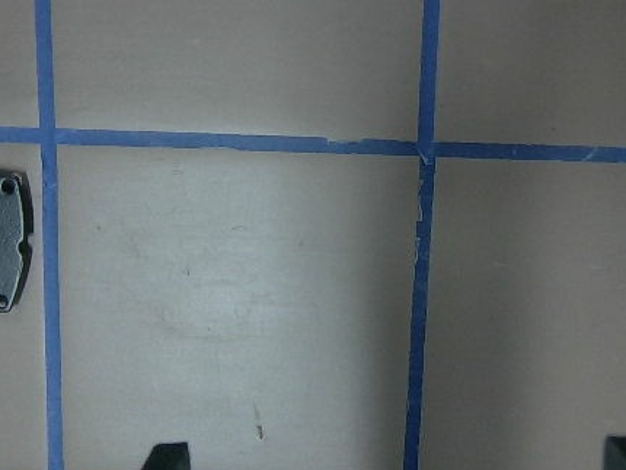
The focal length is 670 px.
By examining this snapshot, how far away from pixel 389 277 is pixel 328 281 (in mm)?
40

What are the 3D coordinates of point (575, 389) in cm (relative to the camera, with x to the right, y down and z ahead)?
(17.5, 10.3, 44.7)

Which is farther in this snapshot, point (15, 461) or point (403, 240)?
point (15, 461)

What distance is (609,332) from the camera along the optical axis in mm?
439

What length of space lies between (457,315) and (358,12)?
20.3 centimetres

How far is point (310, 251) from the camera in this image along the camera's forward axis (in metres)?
0.438

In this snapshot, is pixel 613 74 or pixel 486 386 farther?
pixel 486 386

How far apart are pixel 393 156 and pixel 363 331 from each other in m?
0.116

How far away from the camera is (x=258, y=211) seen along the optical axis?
434 mm

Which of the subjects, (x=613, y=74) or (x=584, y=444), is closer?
(x=613, y=74)

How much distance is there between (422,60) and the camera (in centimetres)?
41.3

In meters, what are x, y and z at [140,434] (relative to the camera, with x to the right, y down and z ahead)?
(-0.116, 0.134, 0.465)

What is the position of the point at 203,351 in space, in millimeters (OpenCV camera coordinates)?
(-72, 77, 452)

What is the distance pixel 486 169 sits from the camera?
42.4cm

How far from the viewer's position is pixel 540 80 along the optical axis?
0.412m

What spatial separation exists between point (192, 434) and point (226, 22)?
0.890ft

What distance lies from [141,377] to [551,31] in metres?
0.345

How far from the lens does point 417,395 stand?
1.483 ft

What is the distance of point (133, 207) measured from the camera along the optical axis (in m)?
0.437

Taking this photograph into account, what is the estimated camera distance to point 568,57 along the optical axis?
1.342ft

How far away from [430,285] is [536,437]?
0.128 metres
